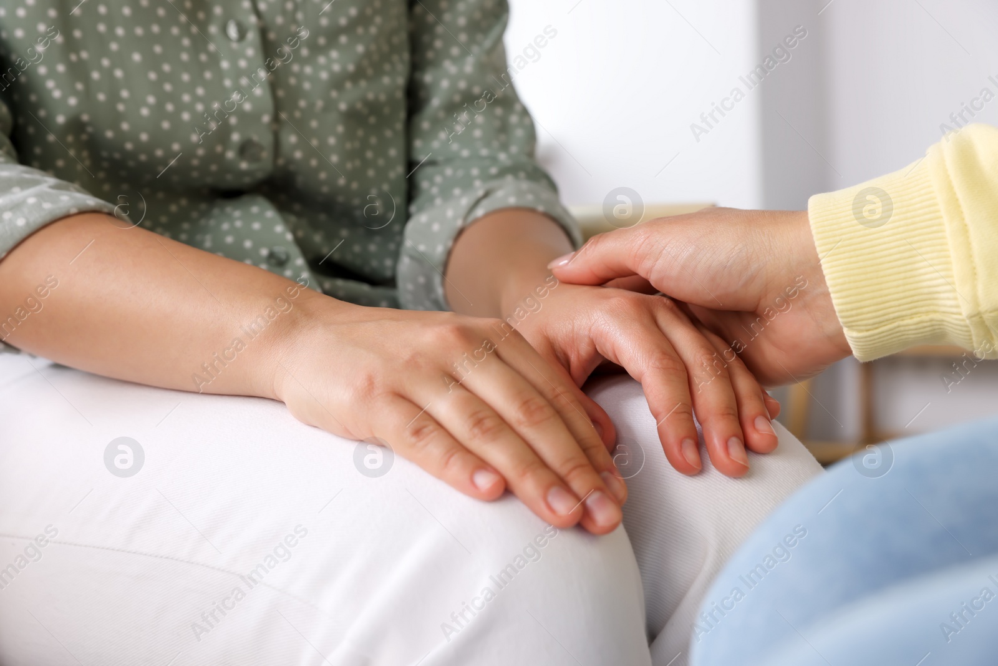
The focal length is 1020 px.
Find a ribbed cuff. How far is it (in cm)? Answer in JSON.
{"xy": [891, 261], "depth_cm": 44.5}
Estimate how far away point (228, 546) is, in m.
0.379
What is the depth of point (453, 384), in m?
0.404
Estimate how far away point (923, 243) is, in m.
0.436
